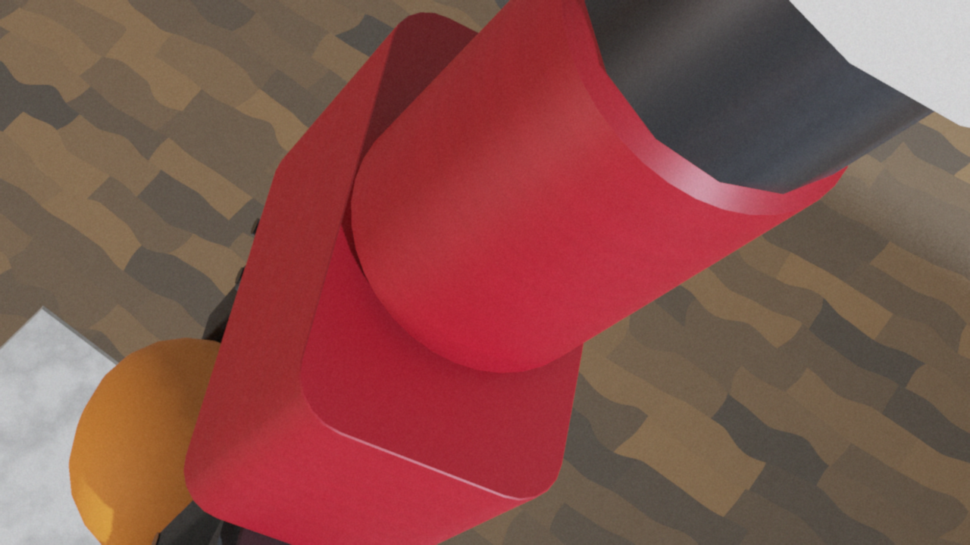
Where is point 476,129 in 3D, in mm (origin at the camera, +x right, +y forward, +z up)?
(-1, 218, 21)

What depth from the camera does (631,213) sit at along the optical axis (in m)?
0.205

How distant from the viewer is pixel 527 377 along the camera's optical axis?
0.265 m

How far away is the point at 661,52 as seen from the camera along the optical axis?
7.33 inches

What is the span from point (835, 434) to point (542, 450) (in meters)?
1.377

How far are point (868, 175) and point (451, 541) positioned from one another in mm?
660

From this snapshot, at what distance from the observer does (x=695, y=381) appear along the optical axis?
5.287 ft

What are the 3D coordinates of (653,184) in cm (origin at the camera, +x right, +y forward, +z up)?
(2.2, 19.8, 1.2)

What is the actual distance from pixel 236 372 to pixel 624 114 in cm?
11.8

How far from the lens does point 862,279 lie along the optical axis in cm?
167.5

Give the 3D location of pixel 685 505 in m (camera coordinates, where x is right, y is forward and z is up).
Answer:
(0.208, 1.542, -0.242)

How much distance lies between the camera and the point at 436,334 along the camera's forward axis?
0.819ft

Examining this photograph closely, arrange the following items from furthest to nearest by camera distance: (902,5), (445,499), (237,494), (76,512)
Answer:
(76,512) → (237,494) → (445,499) → (902,5)

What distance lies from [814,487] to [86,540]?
3.605 feet

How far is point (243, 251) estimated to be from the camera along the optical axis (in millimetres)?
1686

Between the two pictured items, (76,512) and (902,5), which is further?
(76,512)

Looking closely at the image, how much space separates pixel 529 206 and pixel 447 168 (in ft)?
0.059

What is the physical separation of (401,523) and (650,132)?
111mm

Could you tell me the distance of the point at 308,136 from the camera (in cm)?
31.1

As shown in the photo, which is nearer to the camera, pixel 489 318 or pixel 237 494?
pixel 489 318

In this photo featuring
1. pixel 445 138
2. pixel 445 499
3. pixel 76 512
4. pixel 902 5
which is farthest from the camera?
pixel 76 512

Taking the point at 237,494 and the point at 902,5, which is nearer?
the point at 902,5

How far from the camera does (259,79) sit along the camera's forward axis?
180.3cm
